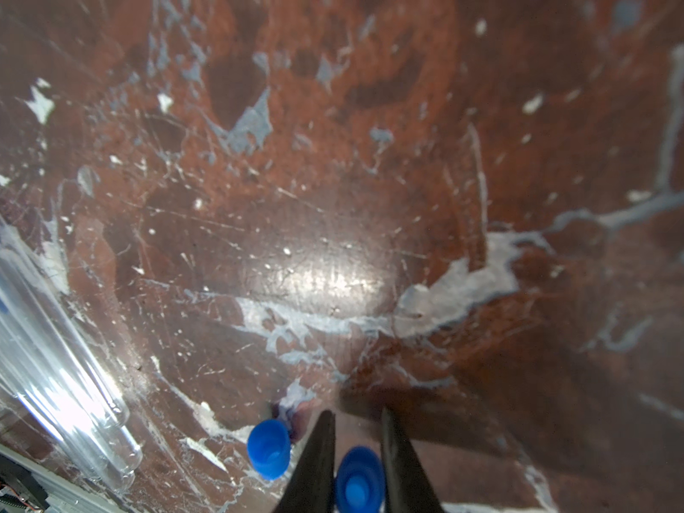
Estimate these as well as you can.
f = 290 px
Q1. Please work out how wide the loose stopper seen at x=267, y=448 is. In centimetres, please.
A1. Around 1.6 cm

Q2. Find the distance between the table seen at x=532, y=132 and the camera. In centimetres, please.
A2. Around 5.1 cm

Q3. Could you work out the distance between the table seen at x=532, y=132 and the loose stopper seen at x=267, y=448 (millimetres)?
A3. Around 123 mm

